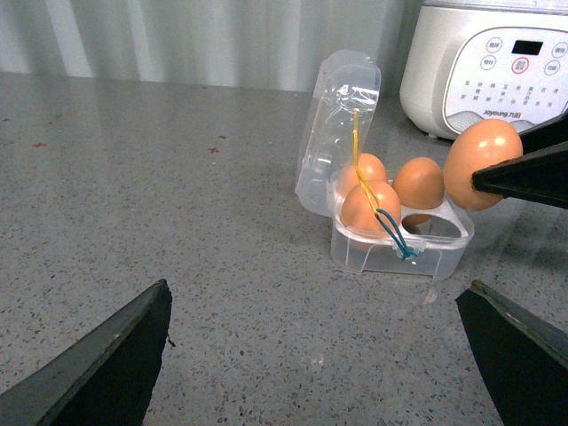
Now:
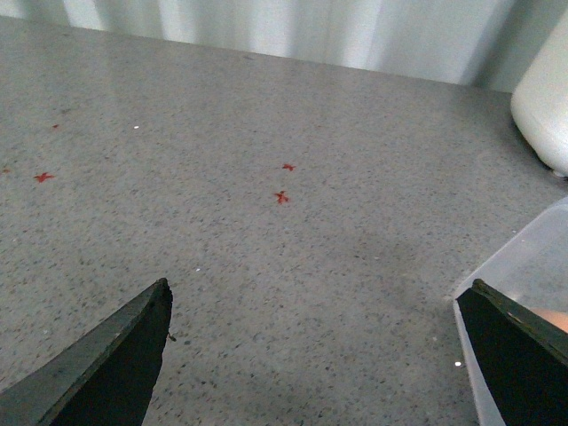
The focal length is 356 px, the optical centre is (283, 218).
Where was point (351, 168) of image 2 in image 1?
[271, 136]
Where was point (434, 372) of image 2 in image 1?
[302, 218]
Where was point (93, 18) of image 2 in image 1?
[84, 66]
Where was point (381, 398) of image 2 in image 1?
[261, 228]
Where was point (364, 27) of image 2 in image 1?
[292, 57]
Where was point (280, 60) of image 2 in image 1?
[231, 91]
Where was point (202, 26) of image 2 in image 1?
[169, 66]
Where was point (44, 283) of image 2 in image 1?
[37, 189]
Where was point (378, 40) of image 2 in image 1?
[304, 66]
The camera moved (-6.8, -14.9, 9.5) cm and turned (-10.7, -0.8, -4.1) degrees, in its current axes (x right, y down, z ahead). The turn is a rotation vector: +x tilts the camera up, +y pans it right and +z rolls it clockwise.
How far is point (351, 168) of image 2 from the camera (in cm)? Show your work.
In image 1: (271, 136)
Lens distortion: small
With the camera's turn undone = (271, 136) rotated by (10.7, 0.8, 4.1) degrees = (284, 62)
Shift in y = 62 - 168 = -106 px
Pixels from centre = 62 - 218 = -156 px
Depth = (focal length × move down - pixels from centre × move ahead) / shift = (356 × (-14.9) - (-156) × 9.5) / (-106) = (-5304.4 - (-1482)) / (-106) = -3822.4 / (-106) = 36.1 cm
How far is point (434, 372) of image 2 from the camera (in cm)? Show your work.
In image 1: (302, 218)
Lens distortion: small
With the camera's turn undone = (302, 218) rotated by (10.7, 0.8, 4.1) degrees = (310, 152)
Shift in y = 152 - 372 = -220 px
Pixels from centre = 152 - 218 = -66 px
Depth = (focal length × move down - pixels from centre × move ahead) / shift = (356 × (-14.9) - (-66) × 9.5) / (-220) = (-5304.4 - (-627)) / (-220) = -4677.4 / (-220) = 21.3 cm
